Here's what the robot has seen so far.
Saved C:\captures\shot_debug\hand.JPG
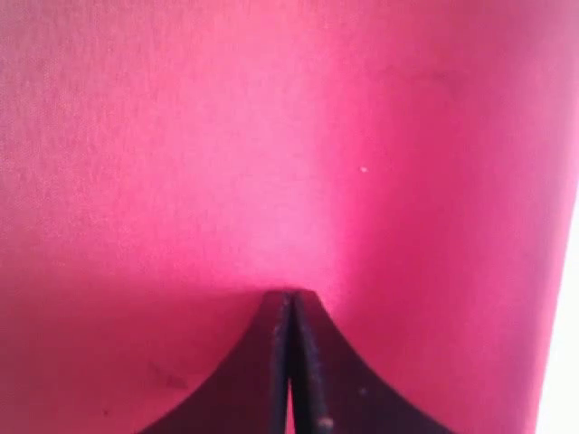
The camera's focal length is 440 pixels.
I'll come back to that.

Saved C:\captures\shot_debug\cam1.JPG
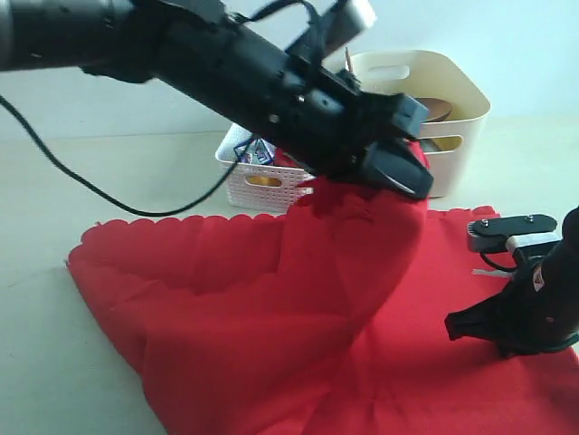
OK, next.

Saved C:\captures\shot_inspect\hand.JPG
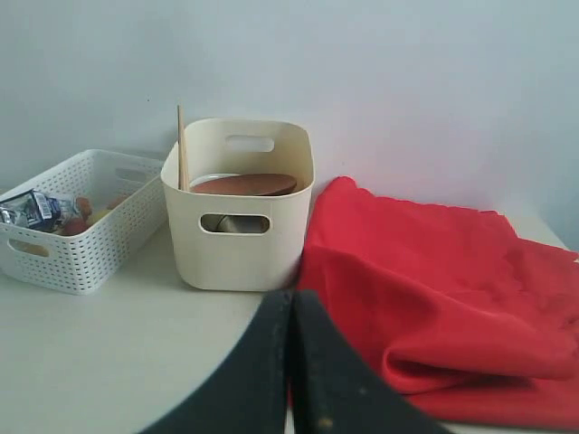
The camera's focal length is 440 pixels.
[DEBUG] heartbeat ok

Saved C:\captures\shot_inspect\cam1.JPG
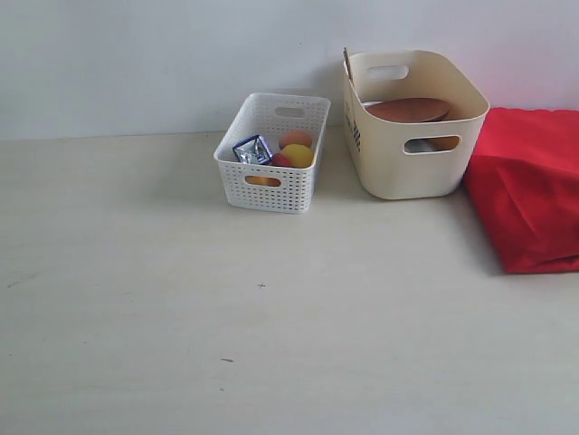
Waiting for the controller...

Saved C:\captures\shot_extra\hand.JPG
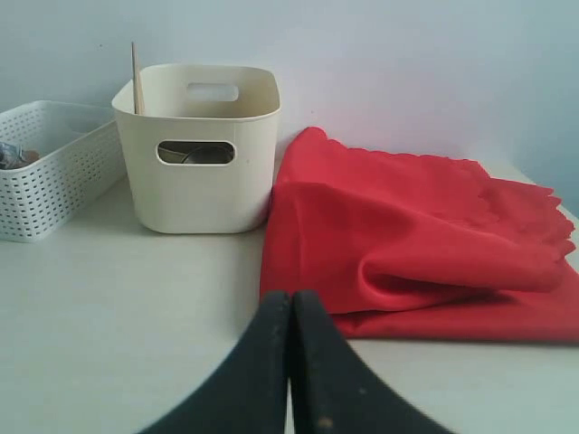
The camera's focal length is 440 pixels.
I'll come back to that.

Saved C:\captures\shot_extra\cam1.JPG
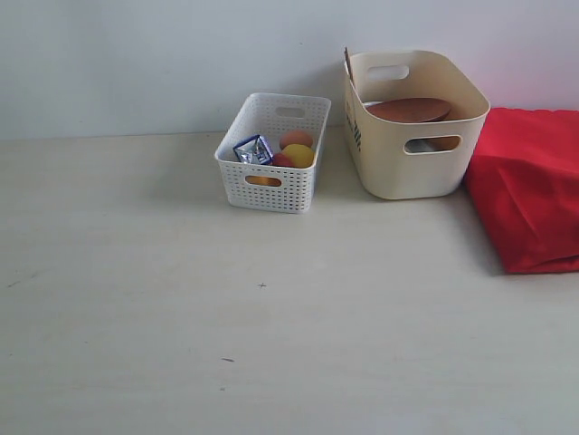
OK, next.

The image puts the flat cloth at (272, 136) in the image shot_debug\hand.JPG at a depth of four inches.
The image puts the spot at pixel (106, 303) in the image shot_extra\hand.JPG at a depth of sixteen inches.
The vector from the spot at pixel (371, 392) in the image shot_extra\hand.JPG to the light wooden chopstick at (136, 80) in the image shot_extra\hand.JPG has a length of twenty-one inches.
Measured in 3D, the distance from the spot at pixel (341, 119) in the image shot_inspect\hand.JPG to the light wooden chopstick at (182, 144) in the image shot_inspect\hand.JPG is nine inches.
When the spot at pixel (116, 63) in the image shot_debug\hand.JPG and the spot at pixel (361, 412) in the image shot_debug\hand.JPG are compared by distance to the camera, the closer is the spot at pixel (361, 412) in the image shot_debug\hand.JPG.
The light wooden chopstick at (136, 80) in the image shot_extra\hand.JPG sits twenty-two inches from the camera.
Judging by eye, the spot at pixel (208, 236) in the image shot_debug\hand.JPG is four inches from the camera.
